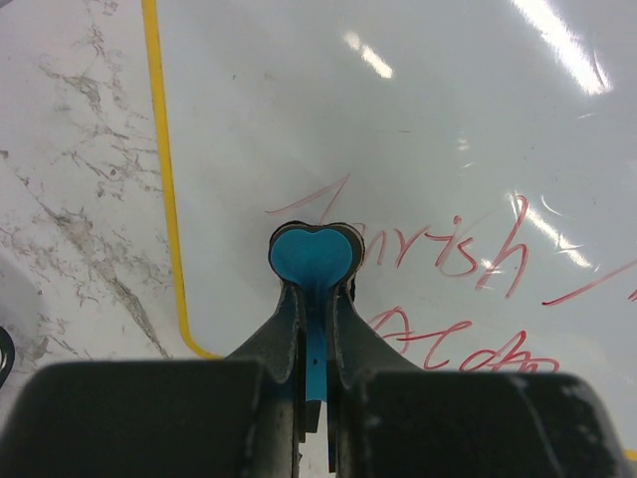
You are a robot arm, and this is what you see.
1. Could you estimate how far point column 356, row 157 is from the camera?
a) 28 centimeters
b) 45 centimeters
a) 28 centimeters
2. Let me know whether point column 352, row 318 is farther from the camera than 6.5 centimeters.
a) Yes
b) No
a) Yes
3. How distant is point column 352, row 318 from point column 102, row 102?
a) 26 centimeters
b) 114 centimeters
c) 54 centimeters
d) 241 centimeters
a) 26 centimeters
4. How far off is point column 177, row 24 from whoever took this picture?
a) 56 centimeters
b) 28 centimeters
b) 28 centimeters
5. What's the z-distance of point column 467, row 231 from the camera?
a) 28 centimeters
b) 44 centimeters
a) 28 centimeters
6. camera to point column 28, row 31 distance pls
a) 27 centimeters
b) 17 centimeters
c) 45 centimeters
d) 10 centimeters
a) 27 centimeters
7. Depth to point column 102, row 102, please.
a) 19 centimeters
b) 27 centimeters
c) 13 centimeters
d) 10 centimeters
b) 27 centimeters
